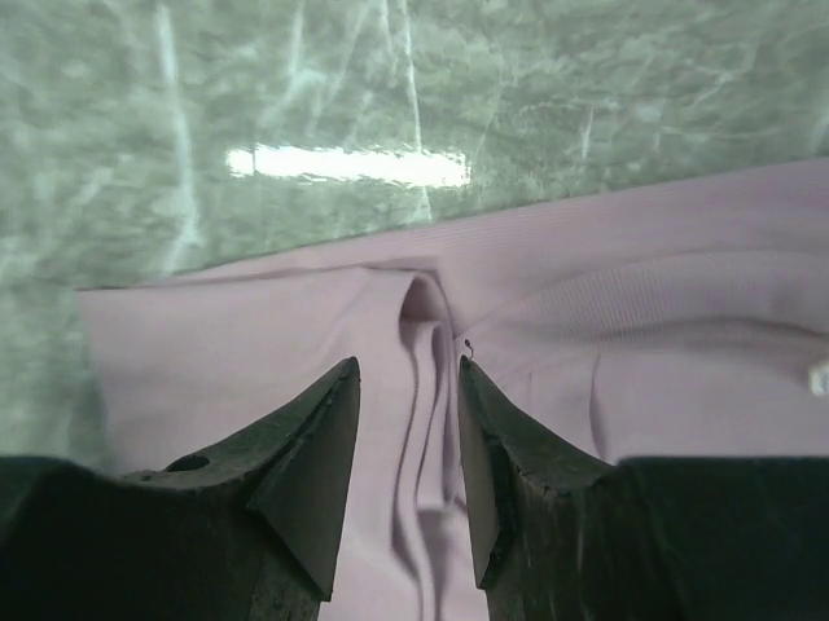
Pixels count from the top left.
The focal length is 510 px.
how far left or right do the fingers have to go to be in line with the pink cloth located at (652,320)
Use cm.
Compared with the fingertips, the pink cloth located at (652,320) sits off to the side by 9.5 centimetres to the right.
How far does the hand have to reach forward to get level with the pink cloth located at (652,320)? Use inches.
Counting only the direction the gripper points, the pink cloth located at (652,320) is ahead of the jaw tips by 1.7 inches.
